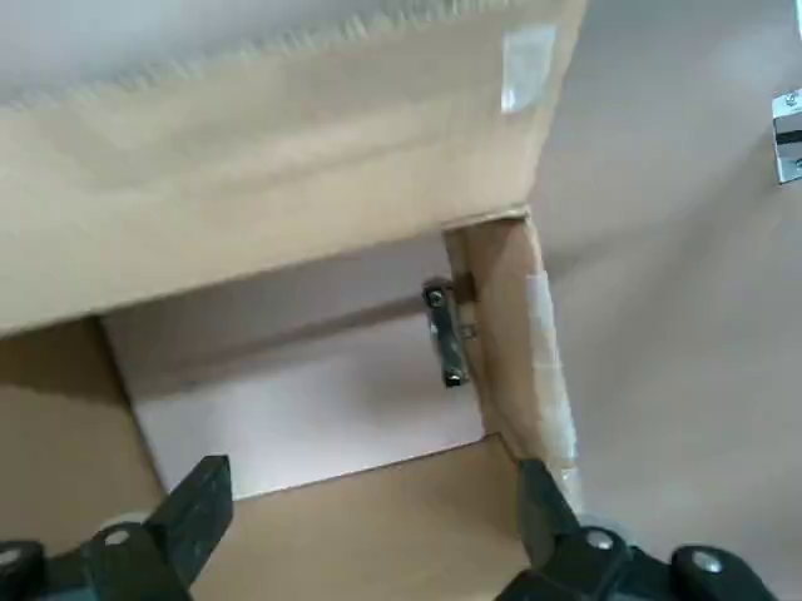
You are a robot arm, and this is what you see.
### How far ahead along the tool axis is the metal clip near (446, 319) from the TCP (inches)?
8.7 in

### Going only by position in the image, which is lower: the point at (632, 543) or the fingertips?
the point at (632, 543)

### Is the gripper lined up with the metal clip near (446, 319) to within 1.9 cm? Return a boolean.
false

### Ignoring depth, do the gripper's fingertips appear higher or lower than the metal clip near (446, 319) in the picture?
lower

